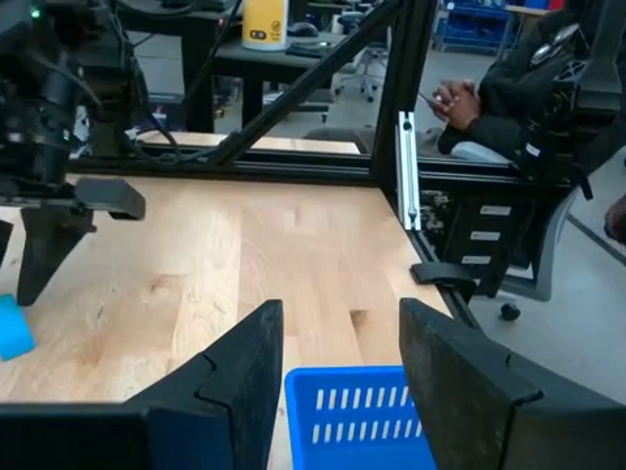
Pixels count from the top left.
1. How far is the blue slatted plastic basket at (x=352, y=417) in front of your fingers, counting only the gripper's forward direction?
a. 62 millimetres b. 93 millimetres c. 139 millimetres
b.
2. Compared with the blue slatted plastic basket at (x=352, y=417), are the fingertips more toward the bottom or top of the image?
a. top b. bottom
a.
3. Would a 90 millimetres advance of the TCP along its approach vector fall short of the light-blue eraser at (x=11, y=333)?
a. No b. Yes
b.
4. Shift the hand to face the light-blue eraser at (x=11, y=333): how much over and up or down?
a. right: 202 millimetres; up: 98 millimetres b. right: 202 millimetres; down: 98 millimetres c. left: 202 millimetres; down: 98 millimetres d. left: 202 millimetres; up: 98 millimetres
c.
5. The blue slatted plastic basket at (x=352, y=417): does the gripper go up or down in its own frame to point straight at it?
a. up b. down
b.
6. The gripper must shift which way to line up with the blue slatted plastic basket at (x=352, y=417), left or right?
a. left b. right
b.
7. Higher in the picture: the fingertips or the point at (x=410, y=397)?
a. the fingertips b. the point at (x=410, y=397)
a.
